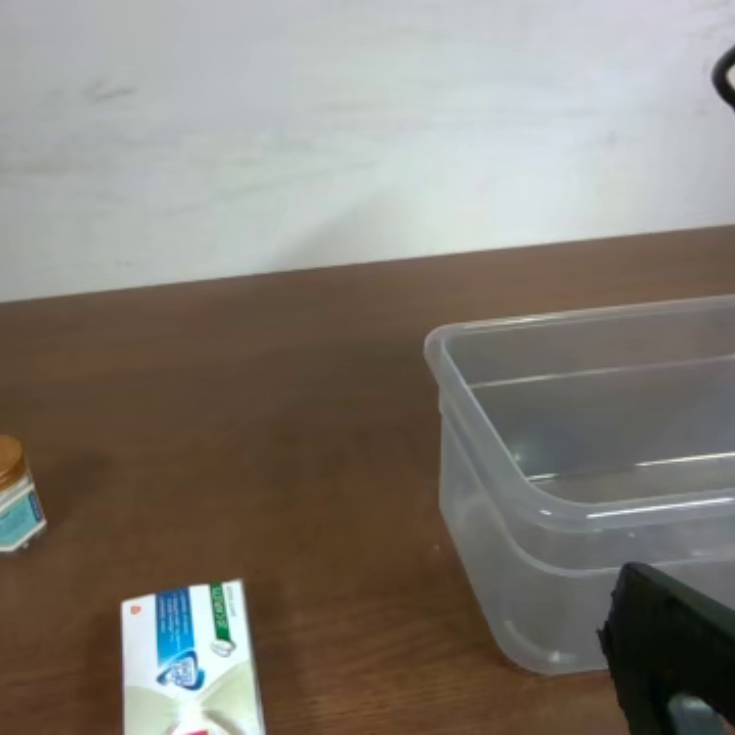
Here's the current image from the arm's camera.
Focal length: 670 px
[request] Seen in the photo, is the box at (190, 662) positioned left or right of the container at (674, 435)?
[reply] left
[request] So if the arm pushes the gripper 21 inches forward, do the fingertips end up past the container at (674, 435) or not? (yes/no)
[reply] Yes
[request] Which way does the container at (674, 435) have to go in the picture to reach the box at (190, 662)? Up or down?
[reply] down
